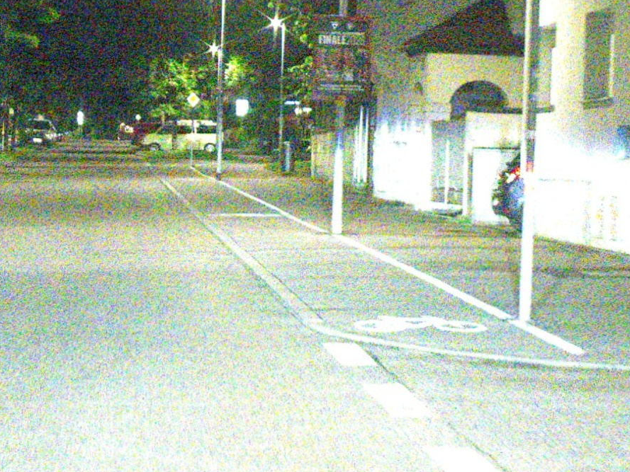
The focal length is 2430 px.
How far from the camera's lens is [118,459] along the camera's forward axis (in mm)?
11260

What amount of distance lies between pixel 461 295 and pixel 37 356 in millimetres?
6405

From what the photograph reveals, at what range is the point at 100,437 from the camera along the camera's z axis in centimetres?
1195

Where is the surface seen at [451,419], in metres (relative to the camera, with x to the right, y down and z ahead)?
(0.72, 0.97, 12.99)

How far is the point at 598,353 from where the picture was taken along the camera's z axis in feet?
54.3

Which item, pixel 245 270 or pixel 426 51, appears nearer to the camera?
pixel 245 270

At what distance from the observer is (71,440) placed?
11889mm

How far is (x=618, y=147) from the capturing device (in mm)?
29560

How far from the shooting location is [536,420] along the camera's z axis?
1300 centimetres

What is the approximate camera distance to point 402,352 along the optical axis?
16649 millimetres

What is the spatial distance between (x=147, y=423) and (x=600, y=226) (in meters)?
19.0

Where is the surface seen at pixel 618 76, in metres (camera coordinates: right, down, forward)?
(3.76, -1.98, 30.36)

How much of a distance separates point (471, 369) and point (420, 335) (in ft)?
7.01

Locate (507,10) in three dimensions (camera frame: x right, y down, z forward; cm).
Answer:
(360, -417, 4540)

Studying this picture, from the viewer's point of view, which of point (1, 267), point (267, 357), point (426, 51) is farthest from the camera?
point (426, 51)

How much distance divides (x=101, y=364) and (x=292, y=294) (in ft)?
20.7

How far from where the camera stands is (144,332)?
58.9 ft

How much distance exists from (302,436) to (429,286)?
10431mm

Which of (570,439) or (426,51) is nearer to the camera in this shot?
(570,439)

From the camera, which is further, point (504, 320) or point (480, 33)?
point (480, 33)

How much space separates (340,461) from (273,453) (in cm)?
35

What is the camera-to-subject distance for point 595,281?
2338 centimetres

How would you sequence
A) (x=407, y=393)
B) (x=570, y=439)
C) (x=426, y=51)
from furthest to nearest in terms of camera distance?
(x=426, y=51)
(x=407, y=393)
(x=570, y=439)
